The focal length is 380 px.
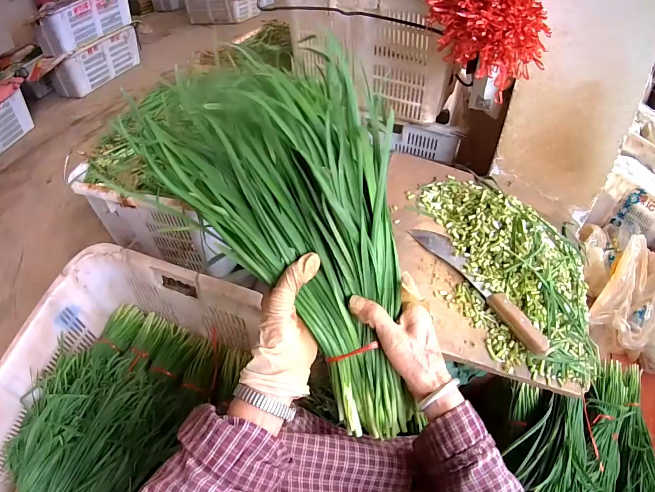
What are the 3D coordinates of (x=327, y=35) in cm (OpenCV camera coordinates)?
(2.0, -51.8, 82.0)

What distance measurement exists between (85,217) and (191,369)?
0.96 metres

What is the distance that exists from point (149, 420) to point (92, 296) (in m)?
0.31

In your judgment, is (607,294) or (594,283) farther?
(594,283)

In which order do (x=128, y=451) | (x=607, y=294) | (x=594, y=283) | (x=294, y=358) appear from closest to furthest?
(x=294, y=358), (x=128, y=451), (x=607, y=294), (x=594, y=283)

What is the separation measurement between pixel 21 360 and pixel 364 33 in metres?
1.01

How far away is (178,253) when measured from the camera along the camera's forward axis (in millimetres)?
888

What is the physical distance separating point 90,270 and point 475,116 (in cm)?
105.5

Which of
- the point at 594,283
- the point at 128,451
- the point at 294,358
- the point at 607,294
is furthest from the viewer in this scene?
the point at 594,283

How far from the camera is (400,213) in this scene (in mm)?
660

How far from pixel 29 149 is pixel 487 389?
2.46 metres

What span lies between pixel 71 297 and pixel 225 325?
0.33 meters

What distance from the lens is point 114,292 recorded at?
71.2 cm

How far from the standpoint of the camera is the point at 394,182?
72.1 cm

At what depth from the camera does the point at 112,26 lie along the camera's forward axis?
1987 mm

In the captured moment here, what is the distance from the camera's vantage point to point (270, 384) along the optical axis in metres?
0.33

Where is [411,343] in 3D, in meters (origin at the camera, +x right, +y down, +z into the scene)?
(0.080, 0.088, 0.336)

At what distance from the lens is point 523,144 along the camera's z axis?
71.3 centimetres

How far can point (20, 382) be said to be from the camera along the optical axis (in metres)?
0.49

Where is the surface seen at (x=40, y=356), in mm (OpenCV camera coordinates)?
(-548, 203, 542)

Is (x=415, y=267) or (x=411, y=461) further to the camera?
(x=415, y=267)

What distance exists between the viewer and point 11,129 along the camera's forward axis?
1619 mm

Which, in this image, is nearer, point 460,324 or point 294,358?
point 294,358
